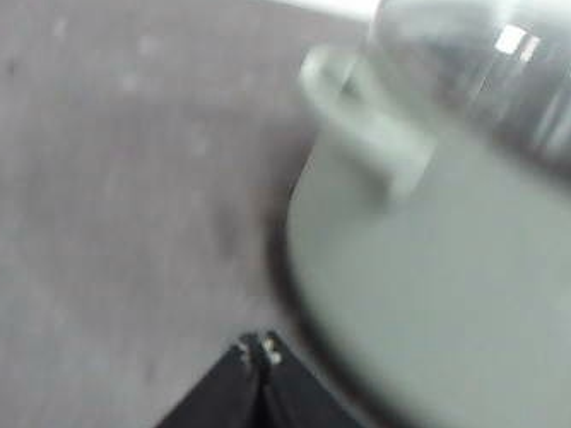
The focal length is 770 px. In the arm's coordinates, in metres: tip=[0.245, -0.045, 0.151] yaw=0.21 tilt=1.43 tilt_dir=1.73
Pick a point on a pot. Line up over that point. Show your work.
Pot: pixel (505, 305)
Spot straight below the gripper: below the image
Gap right in the image ≈ 0.108 m
Gap up in the image ≈ 0.123 m
Image right, in the arm's axes = (cos(yaw), sin(yaw)) = (cos(0.21), sin(0.21)) = (0.978, 0.208)
Image up, in the arm's axes = (-sin(yaw), cos(yaw)) = (-0.208, 0.978)
Move = gap right * image right + gap up * image up = 0.108 * (0.978, 0.208) + 0.123 * (-0.208, 0.978) = (0.080, 0.143) m
Goal = tip + move = (0.245, -0.045) + (0.080, 0.143) = (0.325, 0.098) m
Length of the move = sqrt(0.080^2 + 0.143^2) = 0.164 m
Lined up already (within 0.02 m)? 0.164 >= 0.02, so no
